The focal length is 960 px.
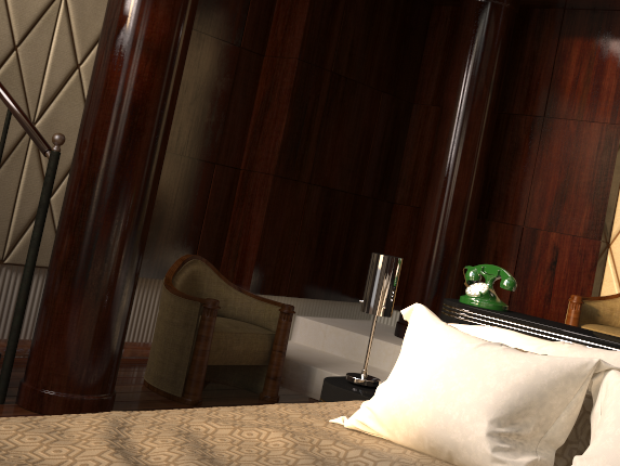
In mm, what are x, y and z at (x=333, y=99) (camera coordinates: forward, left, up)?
(5151, -128, 720)

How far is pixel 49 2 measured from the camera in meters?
4.09

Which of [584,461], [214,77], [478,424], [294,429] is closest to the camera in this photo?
[584,461]

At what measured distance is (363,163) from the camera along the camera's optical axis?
5.43 m

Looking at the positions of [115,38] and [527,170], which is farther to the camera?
[527,170]

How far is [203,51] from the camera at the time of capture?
15.6ft

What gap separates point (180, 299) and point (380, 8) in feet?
7.26

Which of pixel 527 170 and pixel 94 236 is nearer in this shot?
pixel 94 236

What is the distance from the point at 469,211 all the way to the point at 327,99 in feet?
3.17

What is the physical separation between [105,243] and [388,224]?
2604mm

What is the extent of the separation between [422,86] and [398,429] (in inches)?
151

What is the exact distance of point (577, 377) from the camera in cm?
197

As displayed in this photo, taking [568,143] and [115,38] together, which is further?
[568,143]

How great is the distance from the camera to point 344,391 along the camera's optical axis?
9.18ft

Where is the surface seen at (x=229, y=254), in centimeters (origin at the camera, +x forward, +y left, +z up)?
(504, 41, -11)

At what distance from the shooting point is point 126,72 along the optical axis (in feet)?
11.0

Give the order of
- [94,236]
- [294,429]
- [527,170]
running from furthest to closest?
1. [527,170]
2. [94,236]
3. [294,429]

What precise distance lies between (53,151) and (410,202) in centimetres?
267

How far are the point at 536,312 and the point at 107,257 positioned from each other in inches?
99.2

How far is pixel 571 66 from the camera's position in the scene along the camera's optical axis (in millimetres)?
5035

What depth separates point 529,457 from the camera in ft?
6.35

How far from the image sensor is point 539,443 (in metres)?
1.98

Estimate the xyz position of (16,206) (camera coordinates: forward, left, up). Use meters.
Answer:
(4.16, 1.22, 0.12)
